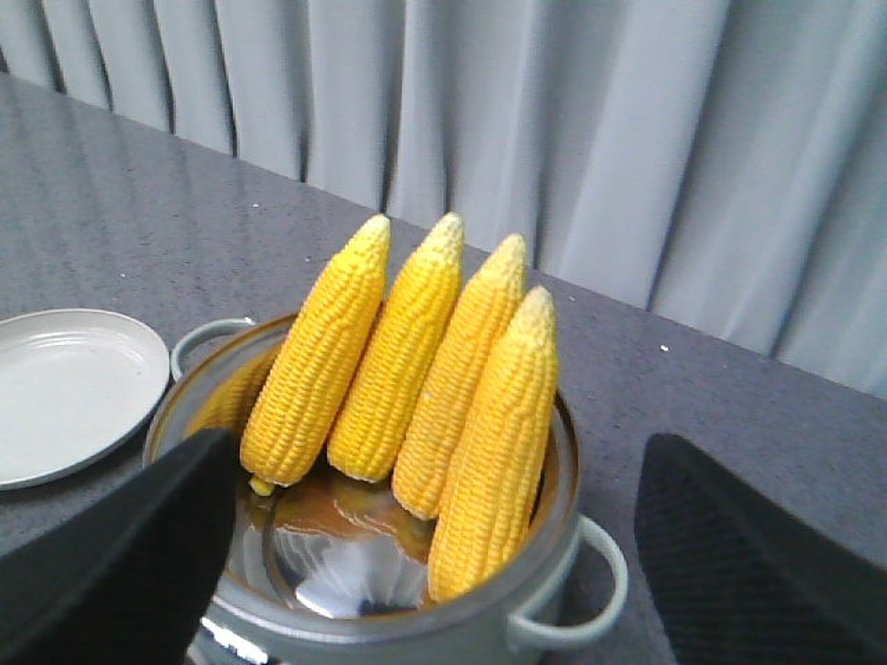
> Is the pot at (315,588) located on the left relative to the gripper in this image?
yes
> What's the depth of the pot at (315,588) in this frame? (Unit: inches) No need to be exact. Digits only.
15
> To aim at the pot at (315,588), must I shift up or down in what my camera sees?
down
